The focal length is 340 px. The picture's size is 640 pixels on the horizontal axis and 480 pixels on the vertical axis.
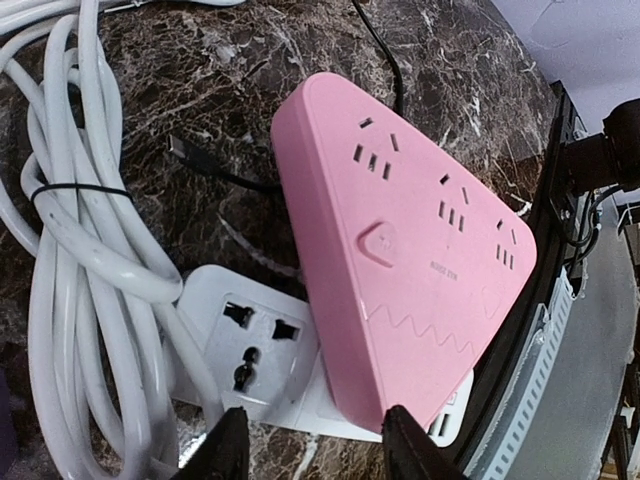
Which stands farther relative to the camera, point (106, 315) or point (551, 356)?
point (551, 356)

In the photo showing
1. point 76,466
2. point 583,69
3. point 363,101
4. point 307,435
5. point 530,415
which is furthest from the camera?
point 583,69

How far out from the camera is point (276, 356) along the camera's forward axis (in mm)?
118

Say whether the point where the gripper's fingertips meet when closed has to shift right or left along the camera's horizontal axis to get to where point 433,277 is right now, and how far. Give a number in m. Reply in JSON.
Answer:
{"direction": "right", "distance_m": 0.041}

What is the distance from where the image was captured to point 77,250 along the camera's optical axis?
8.5 cm

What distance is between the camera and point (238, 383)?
4.43 inches

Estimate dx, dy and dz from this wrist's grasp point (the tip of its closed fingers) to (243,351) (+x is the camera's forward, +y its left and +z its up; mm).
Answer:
(21, 26, 16)

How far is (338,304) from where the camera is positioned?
0.359 ft

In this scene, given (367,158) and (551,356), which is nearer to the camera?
(367,158)

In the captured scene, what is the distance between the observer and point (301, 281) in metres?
0.16

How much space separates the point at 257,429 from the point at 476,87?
315 mm

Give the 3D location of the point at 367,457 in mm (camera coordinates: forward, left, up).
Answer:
(163, -31, -119)

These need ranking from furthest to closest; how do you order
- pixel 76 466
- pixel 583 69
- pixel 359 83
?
pixel 583 69 > pixel 359 83 > pixel 76 466

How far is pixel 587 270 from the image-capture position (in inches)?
13.50

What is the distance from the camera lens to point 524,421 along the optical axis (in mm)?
235

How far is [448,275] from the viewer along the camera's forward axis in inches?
4.80

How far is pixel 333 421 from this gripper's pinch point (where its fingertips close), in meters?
0.04

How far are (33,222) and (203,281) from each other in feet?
0.26

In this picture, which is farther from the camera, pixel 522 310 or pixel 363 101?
pixel 522 310

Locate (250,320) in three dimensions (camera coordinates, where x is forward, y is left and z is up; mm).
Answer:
(116, 21, -28)

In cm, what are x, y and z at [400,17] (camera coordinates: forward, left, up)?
(23.6, -7.4, 18.5)

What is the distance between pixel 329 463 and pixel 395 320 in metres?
0.10

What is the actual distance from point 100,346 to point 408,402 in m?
0.11

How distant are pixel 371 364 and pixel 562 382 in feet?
1.08

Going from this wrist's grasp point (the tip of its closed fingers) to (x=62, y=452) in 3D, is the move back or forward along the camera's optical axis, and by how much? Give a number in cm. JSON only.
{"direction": "back", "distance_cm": 2.1}

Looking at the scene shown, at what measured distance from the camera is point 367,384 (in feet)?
0.34

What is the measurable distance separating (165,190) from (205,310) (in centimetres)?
6.0
